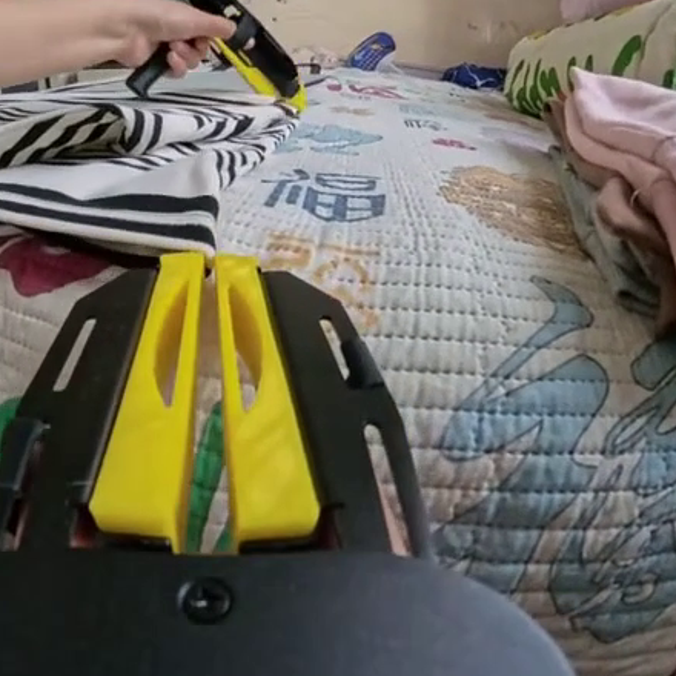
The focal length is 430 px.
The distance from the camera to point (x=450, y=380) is 19.0 centimeters.
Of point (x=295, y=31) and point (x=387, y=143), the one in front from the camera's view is point (x=387, y=143).
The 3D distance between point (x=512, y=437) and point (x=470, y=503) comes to 3.2 centimeters.
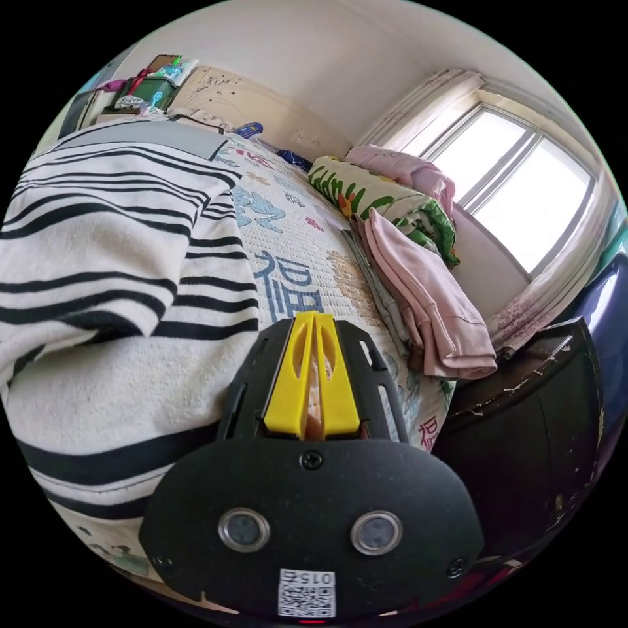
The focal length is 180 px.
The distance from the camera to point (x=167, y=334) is 8.9 centimeters.
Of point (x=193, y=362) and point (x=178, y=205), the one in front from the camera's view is point (x=193, y=362).
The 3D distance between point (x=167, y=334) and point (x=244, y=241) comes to 18.2 centimeters.
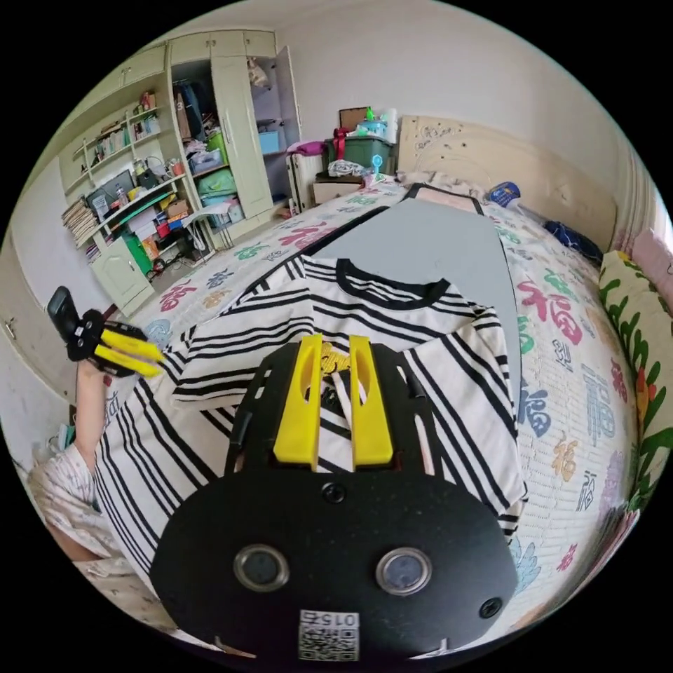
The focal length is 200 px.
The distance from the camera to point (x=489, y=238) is 62.2 centimeters.
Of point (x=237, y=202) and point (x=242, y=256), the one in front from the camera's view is point (x=242, y=256).
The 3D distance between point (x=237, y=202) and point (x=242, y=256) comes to 244.7 centimeters.
